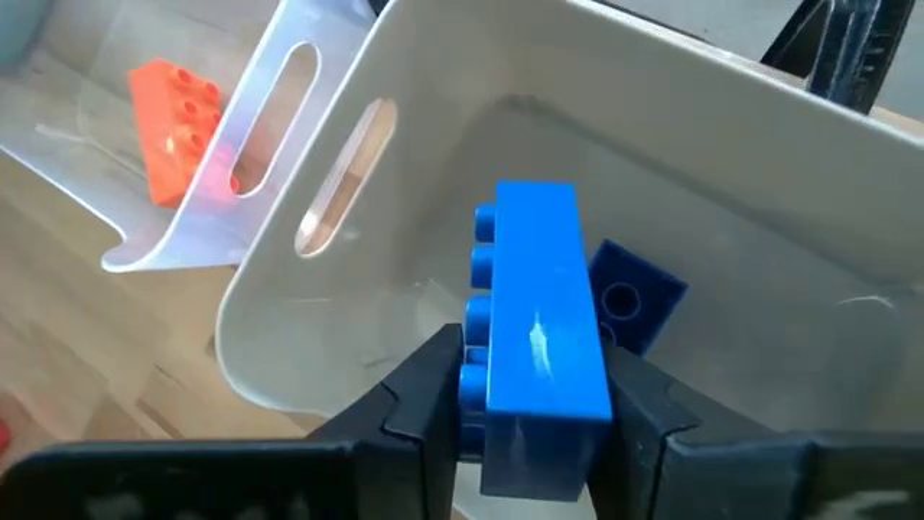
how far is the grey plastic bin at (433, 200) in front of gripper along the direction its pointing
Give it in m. 0.109 meters
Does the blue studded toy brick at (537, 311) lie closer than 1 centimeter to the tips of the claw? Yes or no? No
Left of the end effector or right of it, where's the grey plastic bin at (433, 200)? Left
